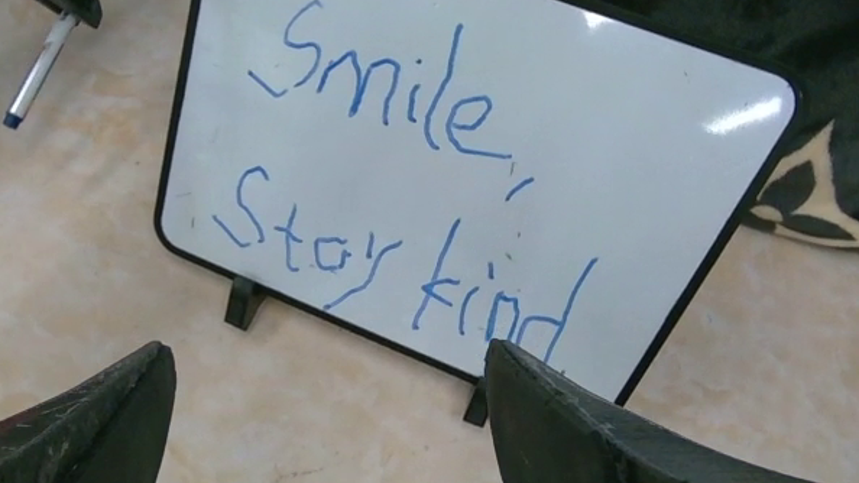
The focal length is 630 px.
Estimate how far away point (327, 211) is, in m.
0.35
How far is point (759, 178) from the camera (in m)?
0.29
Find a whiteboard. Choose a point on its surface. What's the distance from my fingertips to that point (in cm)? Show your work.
Where the fingertips would meet: at (330, 352), depth ~ 14.9 cm
Whiteboard: at (632, 161), depth ~ 29.9 cm
Forward = object depth - fingertip depth = 29.9 - 14.9 = 15.0 cm
Right of the fingertips ~ 14.1 cm
Down from the fingertips ~ -7.1 cm
Distance = sqrt(forward**2 + right**2 + down**2) = sqrt(15.0**2 + 14.1**2 + (-7.1)**2) = 21.8 cm
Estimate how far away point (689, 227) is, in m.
0.30
